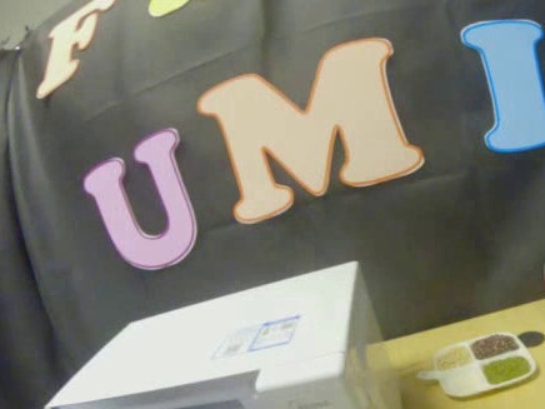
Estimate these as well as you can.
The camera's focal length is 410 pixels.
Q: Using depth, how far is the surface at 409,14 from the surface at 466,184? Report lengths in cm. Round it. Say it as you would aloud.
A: forty centimetres
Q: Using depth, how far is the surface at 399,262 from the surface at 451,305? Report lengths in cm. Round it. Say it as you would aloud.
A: fifteen centimetres
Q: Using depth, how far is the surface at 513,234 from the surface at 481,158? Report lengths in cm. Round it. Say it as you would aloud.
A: eighteen centimetres
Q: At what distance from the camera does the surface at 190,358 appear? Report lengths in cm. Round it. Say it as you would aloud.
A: forty centimetres
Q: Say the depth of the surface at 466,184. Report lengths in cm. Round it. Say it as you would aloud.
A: sixty-seven centimetres
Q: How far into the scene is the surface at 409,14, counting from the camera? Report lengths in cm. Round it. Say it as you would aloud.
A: sixty-seven centimetres
